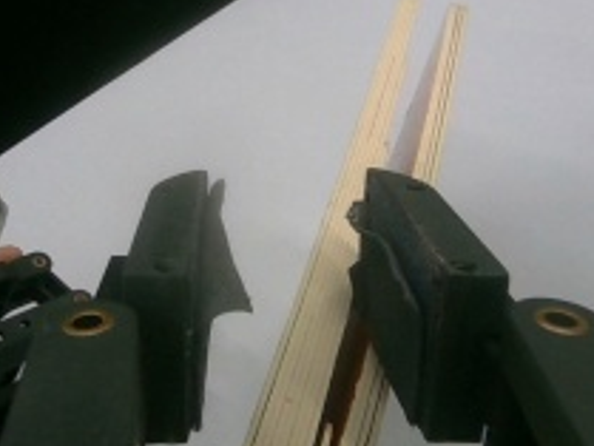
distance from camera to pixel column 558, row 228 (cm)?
roughly 26.9 centimeters
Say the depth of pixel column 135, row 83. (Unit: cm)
roughly 44.9 centimeters
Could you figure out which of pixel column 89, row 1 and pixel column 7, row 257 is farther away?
pixel column 89, row 1
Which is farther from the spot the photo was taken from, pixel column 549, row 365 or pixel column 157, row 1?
pixel column 157, row 1
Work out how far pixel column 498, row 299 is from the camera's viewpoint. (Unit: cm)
roughly 7.5 centimeters
